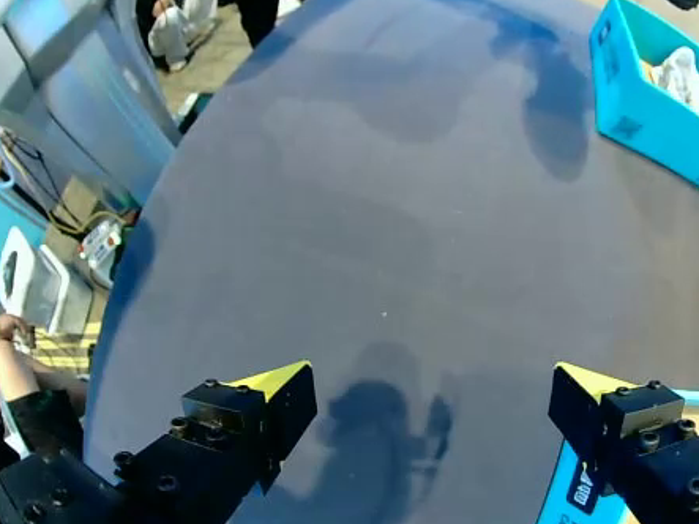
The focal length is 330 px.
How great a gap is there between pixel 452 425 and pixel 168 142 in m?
0.860

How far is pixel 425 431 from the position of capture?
318 millimetres

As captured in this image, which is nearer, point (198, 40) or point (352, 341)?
point (352, 341)

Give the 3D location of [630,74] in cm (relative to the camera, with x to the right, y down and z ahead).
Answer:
(39.2, -28.2, 29.8)

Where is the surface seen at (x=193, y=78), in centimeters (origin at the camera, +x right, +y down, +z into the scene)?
(-101.1, -104.4, 162.3)

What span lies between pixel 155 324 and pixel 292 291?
8.20 inches

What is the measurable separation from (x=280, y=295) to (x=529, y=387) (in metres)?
0.303

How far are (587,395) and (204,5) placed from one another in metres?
2.520

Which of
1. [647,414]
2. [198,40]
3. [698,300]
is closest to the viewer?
[647,414]

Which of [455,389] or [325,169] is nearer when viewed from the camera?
[455,389]

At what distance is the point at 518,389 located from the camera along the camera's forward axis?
0.316m

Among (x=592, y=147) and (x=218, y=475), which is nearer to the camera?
(x=218, y=475)

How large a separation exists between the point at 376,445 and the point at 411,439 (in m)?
0.038

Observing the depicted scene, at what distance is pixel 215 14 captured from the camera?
1727 mm

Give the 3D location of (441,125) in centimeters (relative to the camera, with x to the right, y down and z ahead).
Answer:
(12.2, -19.4, 42.9)

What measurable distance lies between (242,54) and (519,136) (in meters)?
1.790

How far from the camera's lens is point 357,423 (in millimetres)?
330

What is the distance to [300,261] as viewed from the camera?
1.284 ft

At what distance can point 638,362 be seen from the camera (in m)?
0.294

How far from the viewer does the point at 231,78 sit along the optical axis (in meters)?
0.512

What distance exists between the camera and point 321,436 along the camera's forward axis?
331 mm

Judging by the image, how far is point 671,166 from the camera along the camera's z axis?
1.164ft

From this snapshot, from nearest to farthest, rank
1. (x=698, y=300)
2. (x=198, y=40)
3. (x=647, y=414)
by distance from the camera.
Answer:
(x=647, y=414), (x=698, y=300), (x=198, y=40)
